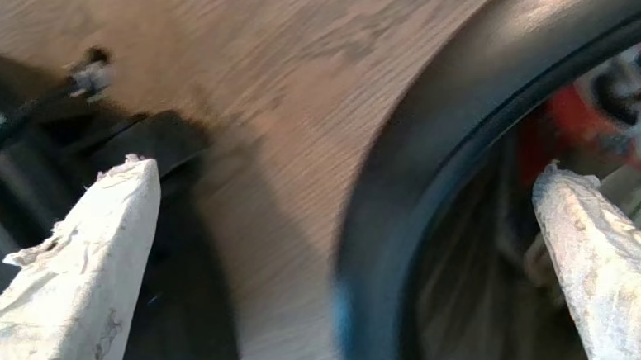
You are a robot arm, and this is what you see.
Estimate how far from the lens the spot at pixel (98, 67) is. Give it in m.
0.462 m.
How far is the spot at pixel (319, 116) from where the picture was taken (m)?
0.507 m.
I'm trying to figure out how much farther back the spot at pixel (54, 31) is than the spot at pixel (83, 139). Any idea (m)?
0.138 m.
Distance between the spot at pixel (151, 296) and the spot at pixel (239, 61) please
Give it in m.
0.238 m.
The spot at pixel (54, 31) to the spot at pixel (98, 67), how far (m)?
0.210 m.
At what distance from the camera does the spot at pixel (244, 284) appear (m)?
0.632 m.
